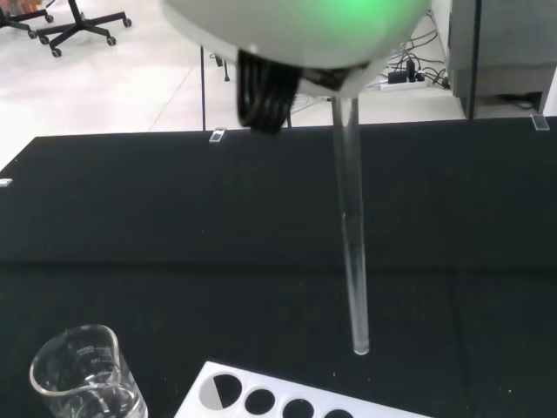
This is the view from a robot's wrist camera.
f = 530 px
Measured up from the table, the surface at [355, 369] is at 0.0 inches.
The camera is 16.4 inches above the table.
